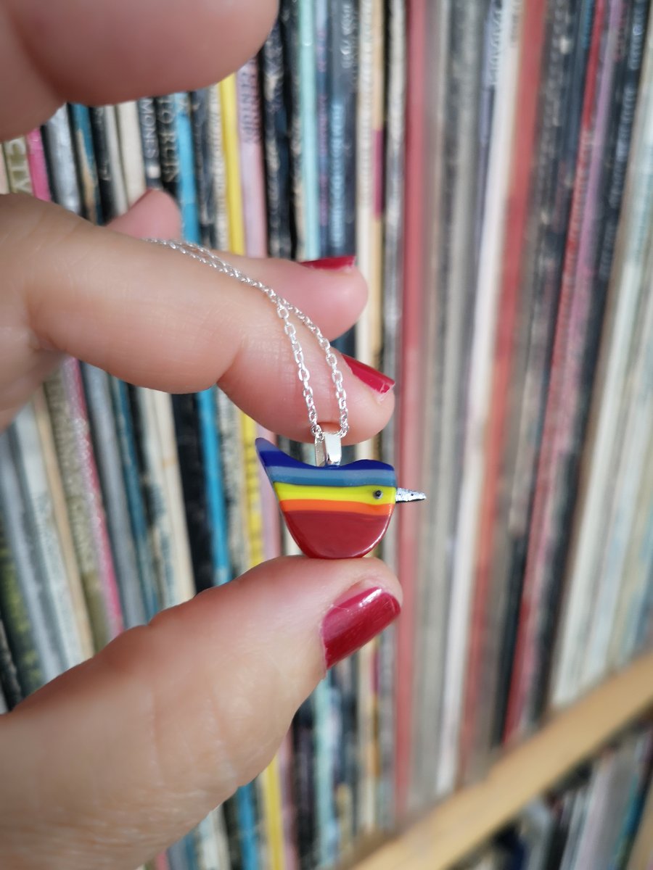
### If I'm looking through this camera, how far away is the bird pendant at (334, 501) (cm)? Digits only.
13.6

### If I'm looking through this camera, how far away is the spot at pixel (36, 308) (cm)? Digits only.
12.8

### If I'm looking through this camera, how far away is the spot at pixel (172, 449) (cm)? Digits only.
16.1

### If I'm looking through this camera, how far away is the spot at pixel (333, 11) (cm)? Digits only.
14.6

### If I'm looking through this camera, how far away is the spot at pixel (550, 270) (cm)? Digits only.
18.6

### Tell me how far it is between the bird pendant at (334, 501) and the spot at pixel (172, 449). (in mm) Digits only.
37

